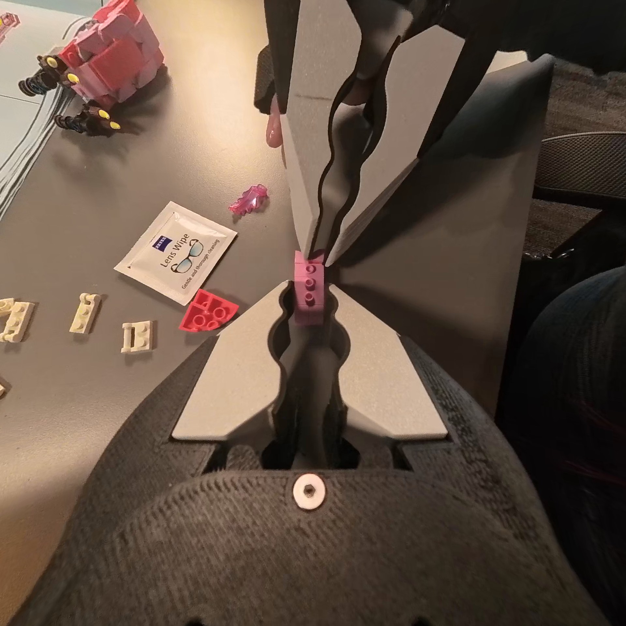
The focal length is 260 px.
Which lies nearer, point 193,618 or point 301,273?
point 193,618

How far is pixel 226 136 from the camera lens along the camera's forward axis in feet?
0.613

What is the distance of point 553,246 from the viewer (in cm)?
93.6

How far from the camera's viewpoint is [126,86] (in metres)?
0.185

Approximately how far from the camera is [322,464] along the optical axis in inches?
5.13

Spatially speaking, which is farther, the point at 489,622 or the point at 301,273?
the point at 301,273

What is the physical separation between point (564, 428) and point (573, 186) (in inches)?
9.66

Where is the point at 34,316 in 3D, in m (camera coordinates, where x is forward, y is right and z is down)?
(0.147, -0.156, 0.002)

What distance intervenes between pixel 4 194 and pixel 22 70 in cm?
10.0

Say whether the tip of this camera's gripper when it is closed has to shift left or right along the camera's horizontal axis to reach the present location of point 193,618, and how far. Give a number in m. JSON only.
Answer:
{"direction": "left", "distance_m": 0.017}

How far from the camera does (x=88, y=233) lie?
163 mm

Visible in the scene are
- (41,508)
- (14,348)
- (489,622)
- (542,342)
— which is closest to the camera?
(489,622)

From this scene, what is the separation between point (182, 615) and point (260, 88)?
180mm

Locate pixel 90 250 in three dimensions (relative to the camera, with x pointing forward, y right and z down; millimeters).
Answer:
(160, -136, -38)

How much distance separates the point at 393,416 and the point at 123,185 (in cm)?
21.2

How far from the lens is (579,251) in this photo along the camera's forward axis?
266mm

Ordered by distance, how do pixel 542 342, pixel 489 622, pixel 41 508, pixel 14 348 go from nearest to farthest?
pixel 489 622 → pixel 41 508 → pixel 14 348 → pixel 542 342

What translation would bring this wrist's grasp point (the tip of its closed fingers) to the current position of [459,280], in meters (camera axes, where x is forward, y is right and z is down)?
(0.007, 0.088, -0.005)

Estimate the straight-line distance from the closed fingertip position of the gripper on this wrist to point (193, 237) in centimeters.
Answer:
8.1

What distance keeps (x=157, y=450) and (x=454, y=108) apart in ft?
0.521

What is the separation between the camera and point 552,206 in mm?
991

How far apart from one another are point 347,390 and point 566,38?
0.269 m

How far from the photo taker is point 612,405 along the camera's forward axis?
151mm

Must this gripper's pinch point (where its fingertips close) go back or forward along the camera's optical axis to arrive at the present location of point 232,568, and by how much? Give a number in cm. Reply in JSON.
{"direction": "back", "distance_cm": 11.1}

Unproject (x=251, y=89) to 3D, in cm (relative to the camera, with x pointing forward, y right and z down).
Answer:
(20.0, -4.7, -17.1)

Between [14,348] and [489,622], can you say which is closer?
[489,622]

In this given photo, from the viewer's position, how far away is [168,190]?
0.173 m
